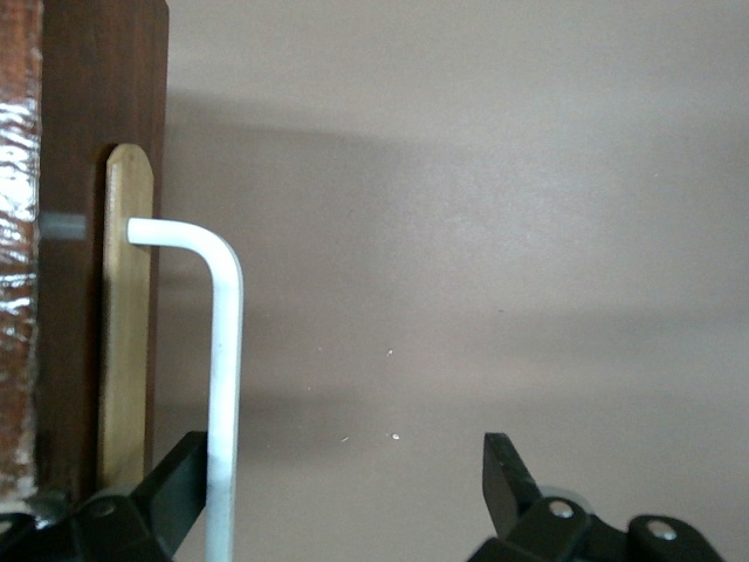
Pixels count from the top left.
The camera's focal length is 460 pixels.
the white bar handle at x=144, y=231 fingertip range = 10.3 cm
